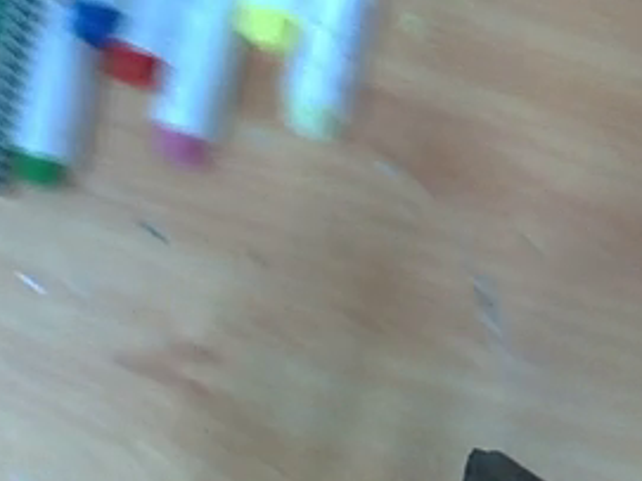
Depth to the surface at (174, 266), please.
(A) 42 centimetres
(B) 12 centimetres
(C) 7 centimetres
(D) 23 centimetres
(D)
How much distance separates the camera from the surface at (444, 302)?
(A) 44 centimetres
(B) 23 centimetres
(B)
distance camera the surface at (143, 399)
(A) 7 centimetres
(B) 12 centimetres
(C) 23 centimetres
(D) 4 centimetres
(C)
